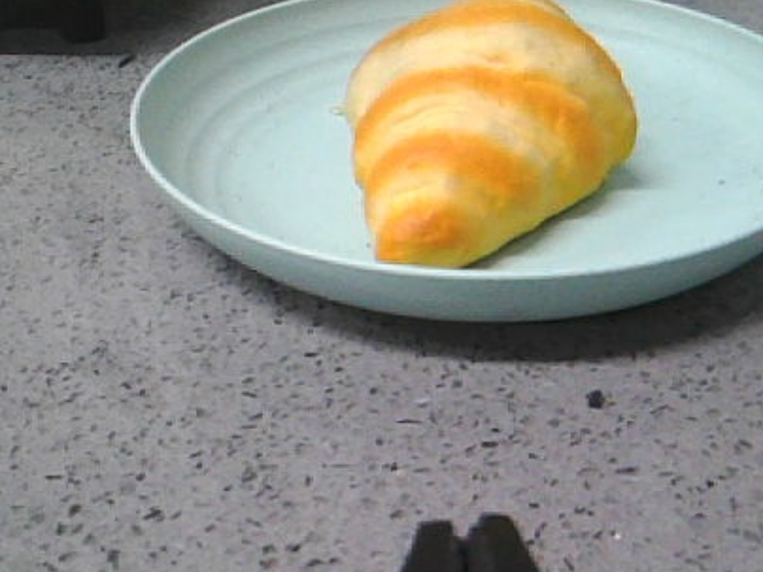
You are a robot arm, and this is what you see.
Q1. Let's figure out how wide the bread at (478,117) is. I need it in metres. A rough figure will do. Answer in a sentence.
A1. The estimated width of the bread at (478,117) is 0.08 metres.

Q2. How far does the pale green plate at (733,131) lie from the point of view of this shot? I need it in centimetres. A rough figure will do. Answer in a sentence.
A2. Looking through the camera, the pale green plate at (733,131) is about 30 centimetres away.

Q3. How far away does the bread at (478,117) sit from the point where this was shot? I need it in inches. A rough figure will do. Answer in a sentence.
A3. The distance between the lens and the bread at (478,117) is 9 inches.

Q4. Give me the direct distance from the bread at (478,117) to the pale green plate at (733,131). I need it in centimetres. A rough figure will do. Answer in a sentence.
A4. The 3D distance between the bread at (478,117) and the pale green plate at (733,131) comes to 10 centimetres.

